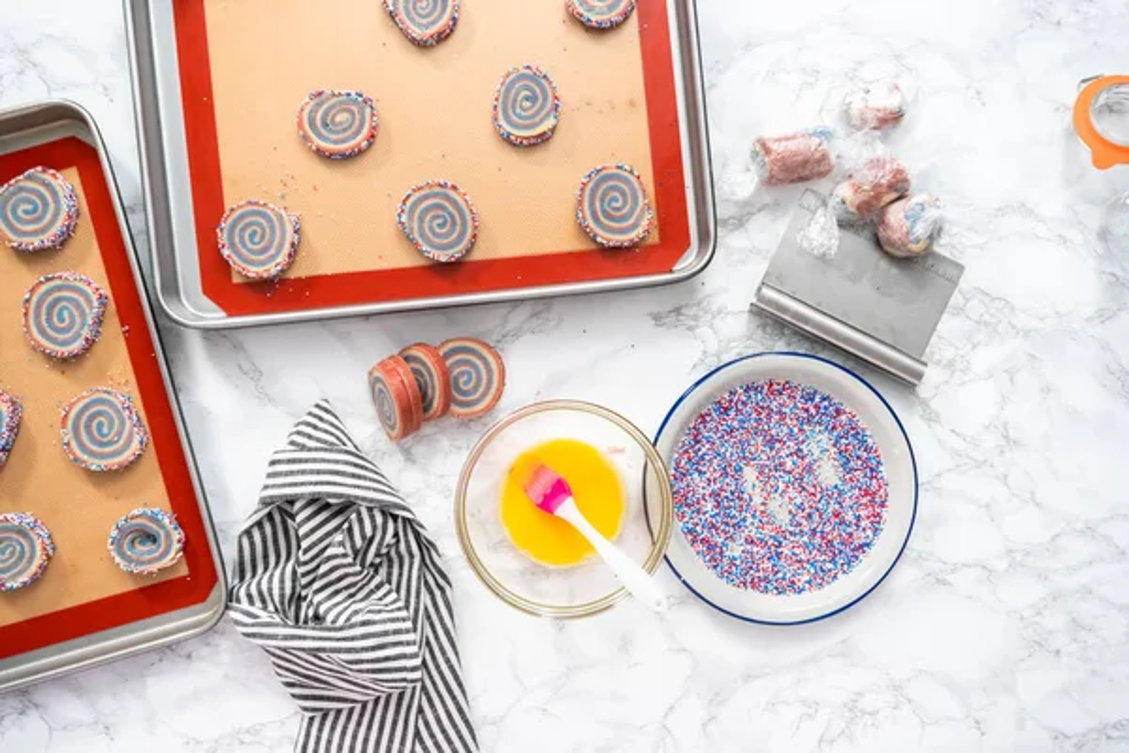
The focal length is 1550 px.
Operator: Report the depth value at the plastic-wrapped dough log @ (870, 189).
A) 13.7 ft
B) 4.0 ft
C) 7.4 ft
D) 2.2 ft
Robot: B
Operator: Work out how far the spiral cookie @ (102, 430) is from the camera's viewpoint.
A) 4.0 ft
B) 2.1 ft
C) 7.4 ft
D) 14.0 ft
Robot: A
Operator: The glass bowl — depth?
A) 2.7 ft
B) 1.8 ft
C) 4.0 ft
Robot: C
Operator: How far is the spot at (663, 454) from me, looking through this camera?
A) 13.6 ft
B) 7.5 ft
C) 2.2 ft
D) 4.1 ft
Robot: D
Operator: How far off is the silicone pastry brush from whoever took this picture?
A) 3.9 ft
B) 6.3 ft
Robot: A
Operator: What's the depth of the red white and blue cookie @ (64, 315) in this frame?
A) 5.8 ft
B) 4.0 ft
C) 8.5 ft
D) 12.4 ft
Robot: B
